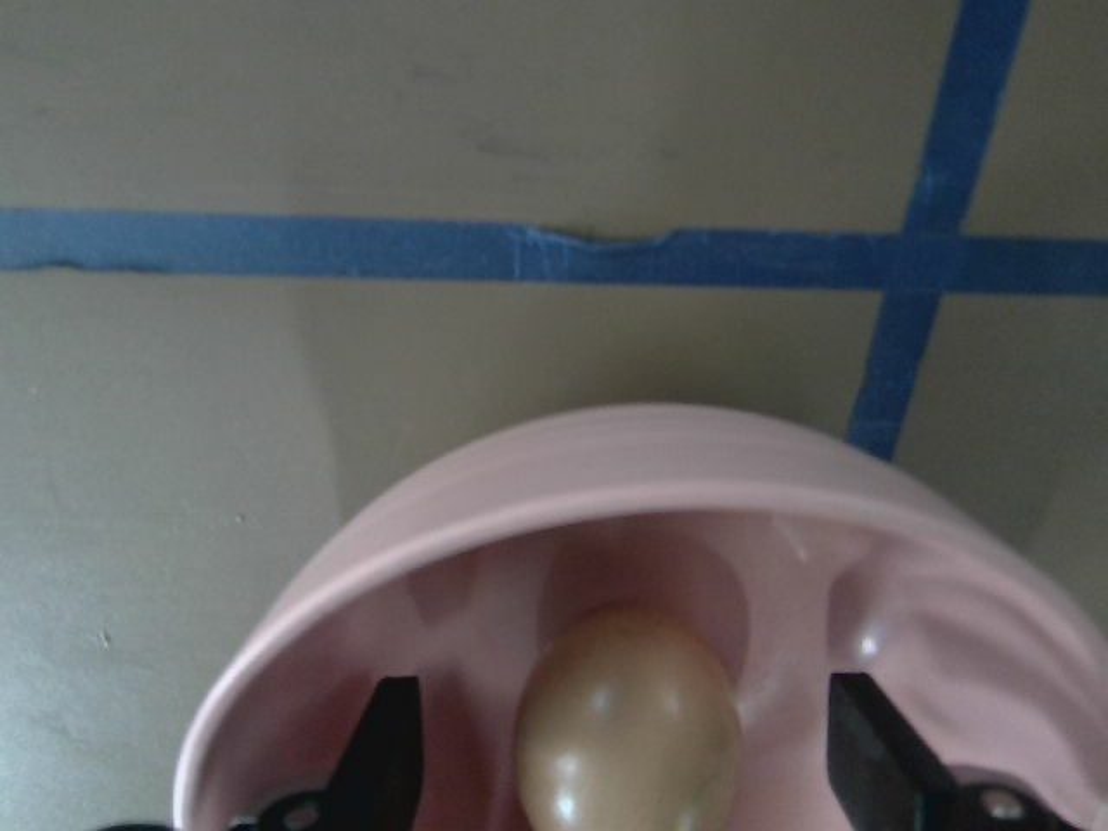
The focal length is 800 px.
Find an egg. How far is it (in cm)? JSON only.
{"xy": [629, 734], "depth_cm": 13.9}
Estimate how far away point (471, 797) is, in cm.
16.5
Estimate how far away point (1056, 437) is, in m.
0.148
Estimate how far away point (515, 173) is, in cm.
12.0
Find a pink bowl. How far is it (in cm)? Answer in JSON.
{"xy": [814, 563], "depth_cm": 14.7}
